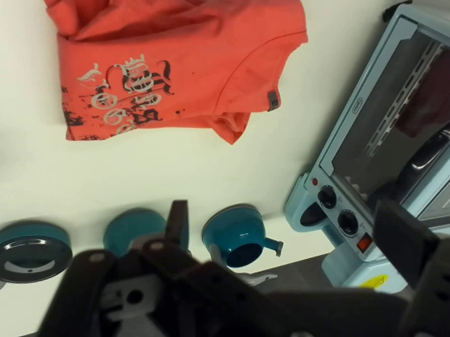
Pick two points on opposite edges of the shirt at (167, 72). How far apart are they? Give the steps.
True span: about 25.4 cm
Opposite edges: (59, 72), (281, 72)
Apparent span = 281 - 59 = 222 px
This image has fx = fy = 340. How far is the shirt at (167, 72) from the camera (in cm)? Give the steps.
Depth = focal length * true span / apparent span = 340 * 25.4 / 222 = 38.9 cm
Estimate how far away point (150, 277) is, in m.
0.113
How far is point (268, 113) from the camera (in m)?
0.509
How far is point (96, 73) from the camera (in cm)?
32.6
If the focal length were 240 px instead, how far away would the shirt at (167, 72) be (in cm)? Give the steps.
Depth = focal length * true span / apparent span = 240 * 25.4 / 222 = 27.5 cm
